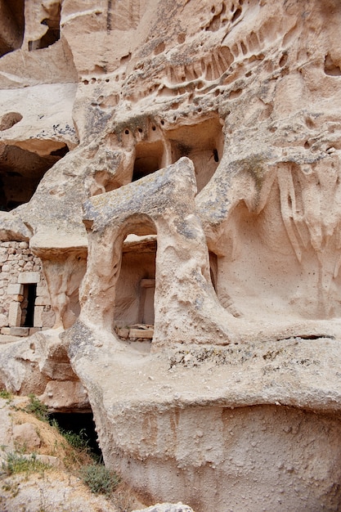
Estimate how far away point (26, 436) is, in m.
4.92
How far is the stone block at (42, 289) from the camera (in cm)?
861.7
